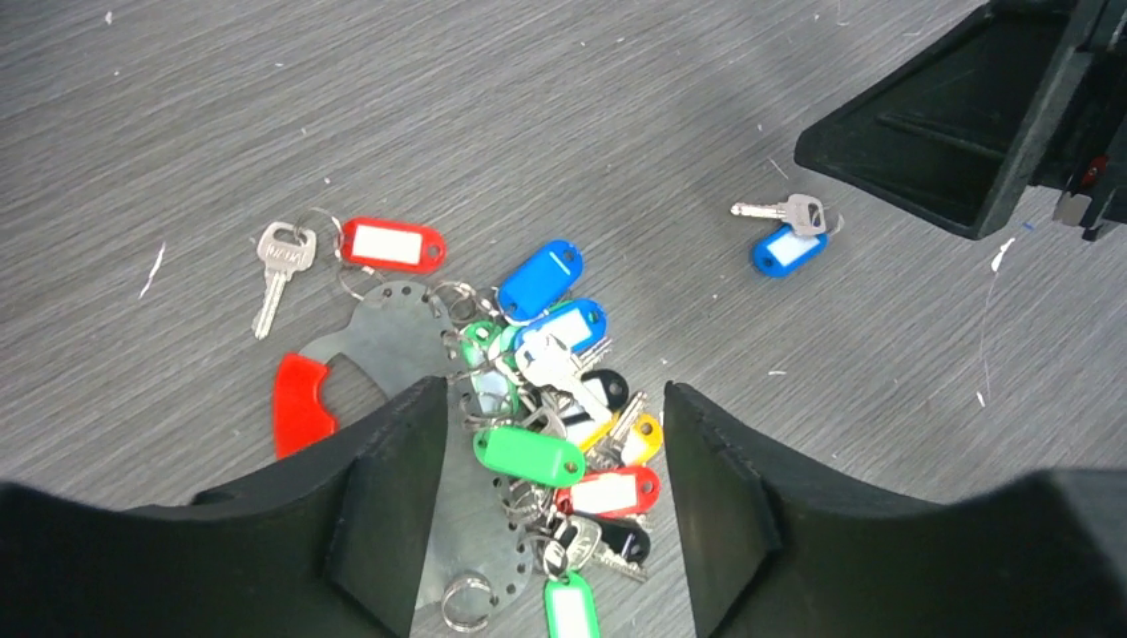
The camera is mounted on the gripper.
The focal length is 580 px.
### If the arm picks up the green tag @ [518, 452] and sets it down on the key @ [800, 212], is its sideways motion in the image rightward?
yes

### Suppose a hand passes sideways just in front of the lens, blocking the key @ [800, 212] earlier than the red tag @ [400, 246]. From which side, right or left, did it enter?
right

